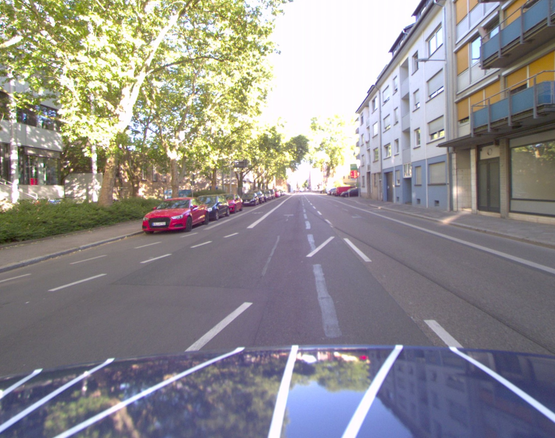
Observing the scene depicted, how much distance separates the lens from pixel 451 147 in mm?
15642

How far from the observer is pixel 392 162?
27835 millimetres

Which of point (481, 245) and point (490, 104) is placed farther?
point (490, 104)

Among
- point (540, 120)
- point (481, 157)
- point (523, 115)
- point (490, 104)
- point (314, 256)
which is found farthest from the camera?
point (481, 157)

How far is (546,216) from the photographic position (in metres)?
10.4

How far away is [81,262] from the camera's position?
8628 millimetres

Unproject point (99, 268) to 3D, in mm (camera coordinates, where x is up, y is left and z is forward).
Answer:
(-1126, 4178, 7739)

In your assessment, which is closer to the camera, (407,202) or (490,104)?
(490,104)

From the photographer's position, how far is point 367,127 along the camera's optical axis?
125ft

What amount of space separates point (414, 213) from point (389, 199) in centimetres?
1340

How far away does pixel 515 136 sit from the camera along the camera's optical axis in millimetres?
11254

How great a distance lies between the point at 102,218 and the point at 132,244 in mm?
3911

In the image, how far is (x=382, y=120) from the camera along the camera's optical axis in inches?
1208

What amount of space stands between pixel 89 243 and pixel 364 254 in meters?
9.33

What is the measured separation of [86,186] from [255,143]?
68.4ft

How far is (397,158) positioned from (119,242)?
75.3ft

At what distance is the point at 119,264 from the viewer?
806 centimetres

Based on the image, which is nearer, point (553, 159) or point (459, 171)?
point (553, 159)

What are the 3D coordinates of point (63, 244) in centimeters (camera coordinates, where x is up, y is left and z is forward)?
(-80, 714, 1097)

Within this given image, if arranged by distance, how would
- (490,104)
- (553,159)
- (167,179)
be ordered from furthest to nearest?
(167,179) → (553,159) → (490,104)

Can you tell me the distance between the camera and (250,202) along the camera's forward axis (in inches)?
1236

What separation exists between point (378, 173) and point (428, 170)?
1380 centimetres

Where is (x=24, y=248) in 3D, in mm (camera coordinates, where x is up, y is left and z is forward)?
(-864, 7839, 10241)
